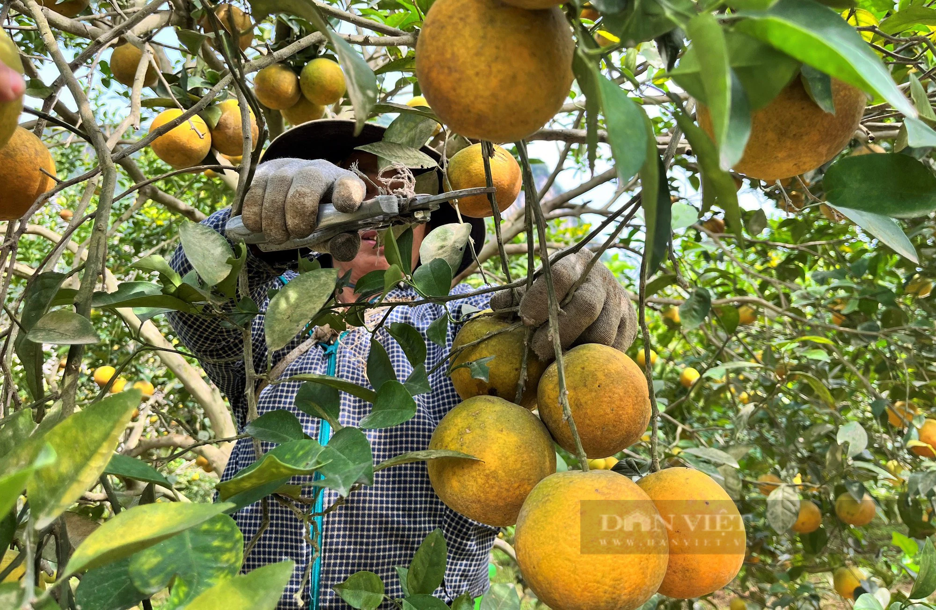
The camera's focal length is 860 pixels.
> gripper aperture needed for the fruit stem located at 553,302, in metres?
about 0.004 m
> I need the width of the ripe orange located at 497,455. Report lengths in metres.
about 0.077 m
> How long do you think the fruit stem located at 553,302 is, in metres?
about 0.195 m
